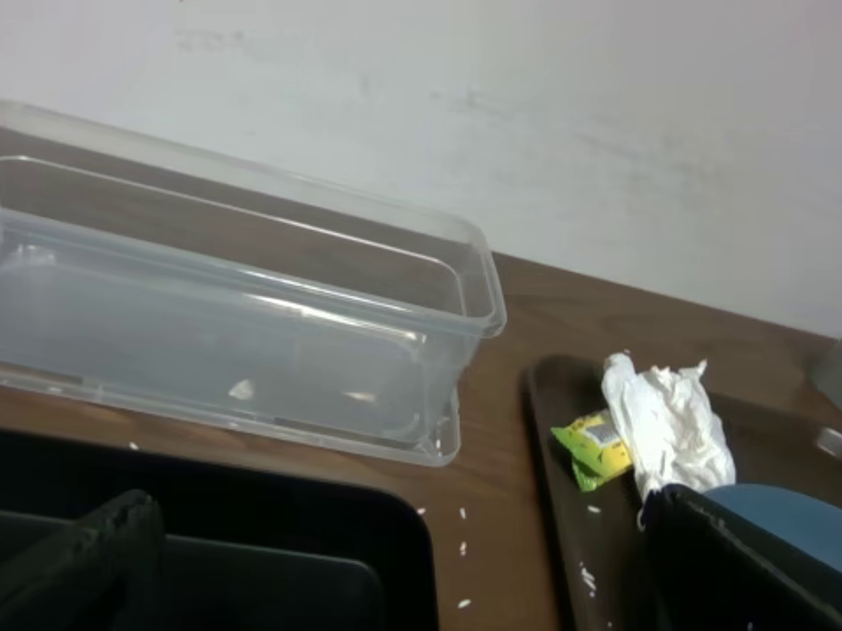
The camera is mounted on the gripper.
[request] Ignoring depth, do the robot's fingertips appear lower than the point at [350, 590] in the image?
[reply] No.
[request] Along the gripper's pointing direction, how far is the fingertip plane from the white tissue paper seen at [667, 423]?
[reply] Still 22.3 cm.
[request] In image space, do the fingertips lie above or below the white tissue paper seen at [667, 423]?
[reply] In the picture, the fingertips are below the white tissue paper seen at [667, 423].
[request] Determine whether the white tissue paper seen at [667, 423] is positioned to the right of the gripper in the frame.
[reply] Yes.
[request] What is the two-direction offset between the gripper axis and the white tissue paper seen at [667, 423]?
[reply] Go 16.9 cm right and 14.7 cm down.
